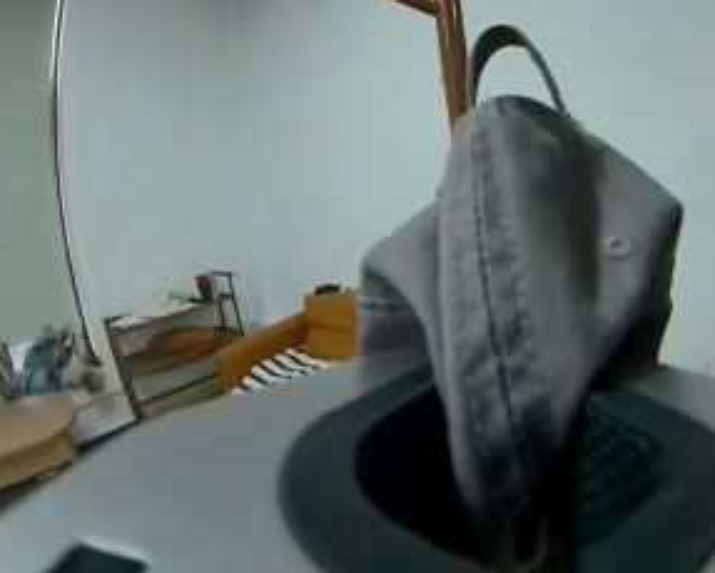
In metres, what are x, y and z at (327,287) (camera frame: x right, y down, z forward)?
(-0.164, 0.008, 2.205)

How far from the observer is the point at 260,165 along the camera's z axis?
2.322m

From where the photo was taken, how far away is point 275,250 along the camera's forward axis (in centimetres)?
243.3

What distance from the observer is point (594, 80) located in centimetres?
97.9

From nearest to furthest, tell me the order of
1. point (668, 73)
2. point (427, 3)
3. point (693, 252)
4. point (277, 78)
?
point (427, 3)
point (668, 73)
point (693, 252)
point (277, 78)

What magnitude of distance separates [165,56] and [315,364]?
1919mm

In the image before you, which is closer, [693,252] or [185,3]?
[693,252]

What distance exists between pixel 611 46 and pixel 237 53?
226.9 cm

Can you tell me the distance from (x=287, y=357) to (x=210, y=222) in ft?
3.203

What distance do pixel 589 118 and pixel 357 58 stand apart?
1.154 metres

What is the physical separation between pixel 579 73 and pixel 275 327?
1.834 meters

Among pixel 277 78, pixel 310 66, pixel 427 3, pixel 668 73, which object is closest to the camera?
pixel 427 3

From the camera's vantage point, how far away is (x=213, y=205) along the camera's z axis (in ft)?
7.785

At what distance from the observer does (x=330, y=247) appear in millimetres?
2104

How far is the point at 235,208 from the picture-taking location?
8.114ft

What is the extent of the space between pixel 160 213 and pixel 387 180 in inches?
52.63

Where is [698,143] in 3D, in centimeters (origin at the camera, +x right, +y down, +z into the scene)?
(109.2, -40.2, 82.1)

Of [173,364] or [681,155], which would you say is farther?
[173,364]

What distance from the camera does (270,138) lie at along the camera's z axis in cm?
219.9

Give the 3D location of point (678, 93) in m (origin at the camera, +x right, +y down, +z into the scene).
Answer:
(1.028, -0.580, 0.803)

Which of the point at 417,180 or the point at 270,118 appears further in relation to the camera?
the point at 270,118

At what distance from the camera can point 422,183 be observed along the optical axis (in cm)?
160.0

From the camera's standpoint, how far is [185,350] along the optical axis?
2130mm
